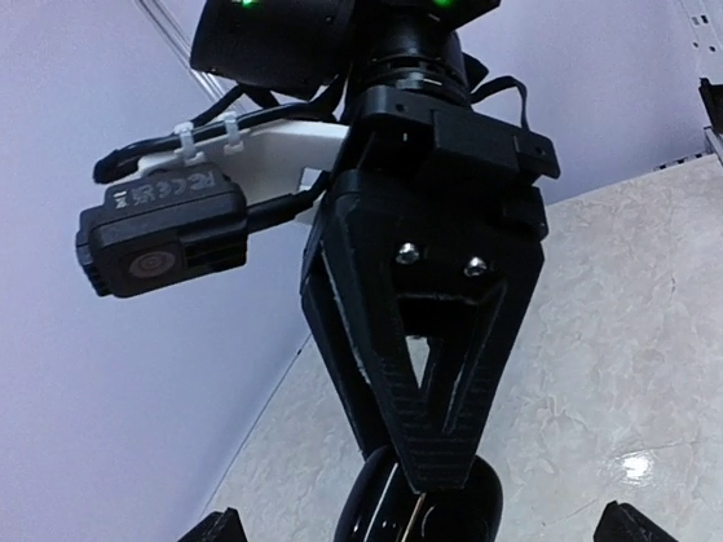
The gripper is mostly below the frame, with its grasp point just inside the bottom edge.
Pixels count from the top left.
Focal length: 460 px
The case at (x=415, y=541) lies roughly 2 cm from the fingertips.
